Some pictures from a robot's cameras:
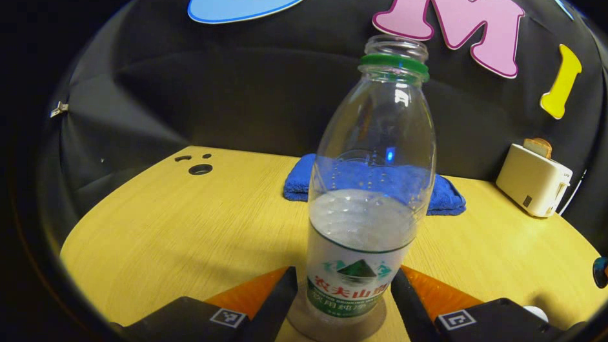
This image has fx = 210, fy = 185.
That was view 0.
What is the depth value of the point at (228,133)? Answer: 476mm.
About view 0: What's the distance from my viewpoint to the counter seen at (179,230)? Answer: 248mm.
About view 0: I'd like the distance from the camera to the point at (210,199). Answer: 325mm.
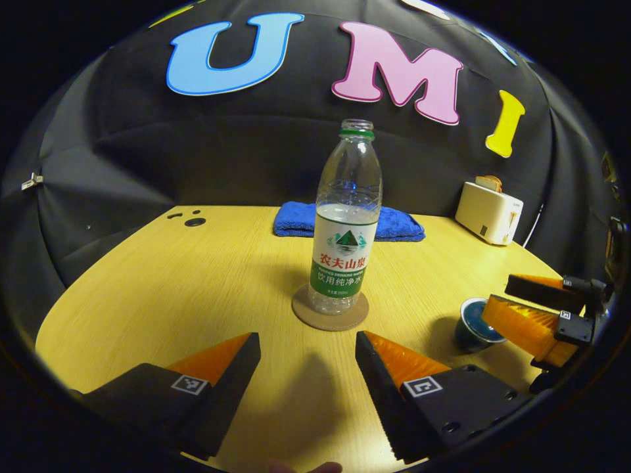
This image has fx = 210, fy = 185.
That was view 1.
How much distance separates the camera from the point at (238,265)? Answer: 317mm.
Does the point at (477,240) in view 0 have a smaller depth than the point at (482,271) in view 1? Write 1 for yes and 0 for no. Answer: 1
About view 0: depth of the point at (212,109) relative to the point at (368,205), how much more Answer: 348mm.
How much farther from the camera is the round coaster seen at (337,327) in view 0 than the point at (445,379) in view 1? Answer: 70mm.
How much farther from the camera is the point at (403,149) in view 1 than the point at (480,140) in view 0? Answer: 99mm.
